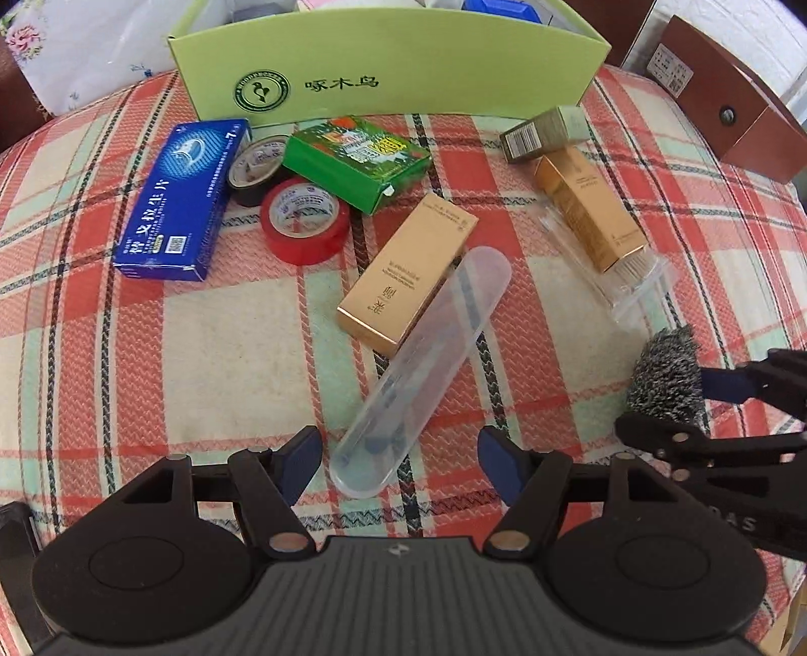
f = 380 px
Does the gold box near (409,273) measure less than 50 millimetres from side to side?
(1) No (2) Yes
2
Along the viewing direction, how far away is the green storage box near (389,66)?
(1) 362 millimetres (2) 185 millimetres
2
the depth at the blue carton?
(1) 91 millimetres (2) 48 millimetres (3) 173 millimetres (4) 330 millimetres
3
how far is the blue carton near (182,197) from the gold box near (409,273) in real life
(1) 135 millimetres (2) 77 millimetres
1
